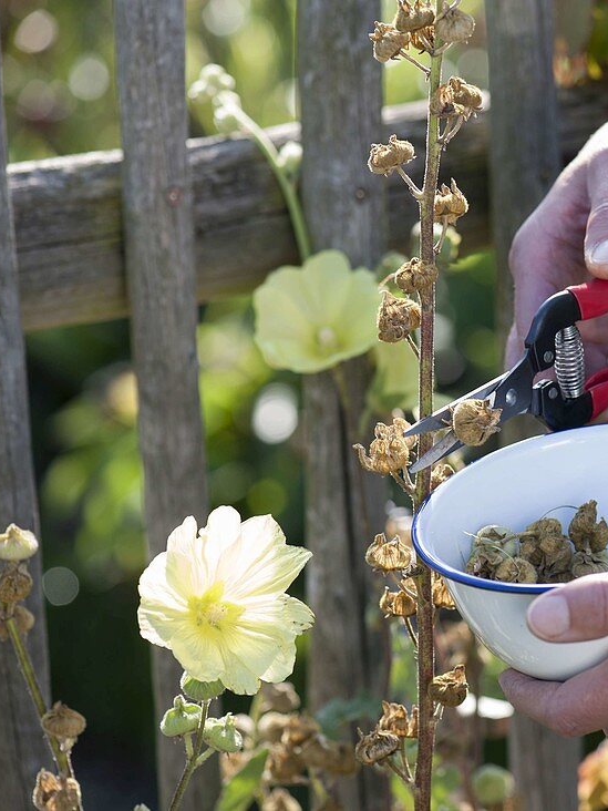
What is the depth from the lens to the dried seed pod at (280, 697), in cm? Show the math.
Opposite edges: (253, 704), (300, 699)
Physical size parallel to the image plane ~ 2.3 cm
Apparent size = sqrt((300 - 253)**2 + (704 - 699)**2) = 47 px
Focal length ~ 3230 px
Distance from the camera = focal length * physical size / apparent size = 3230 * 2.3 / 47 = 158.1 cm
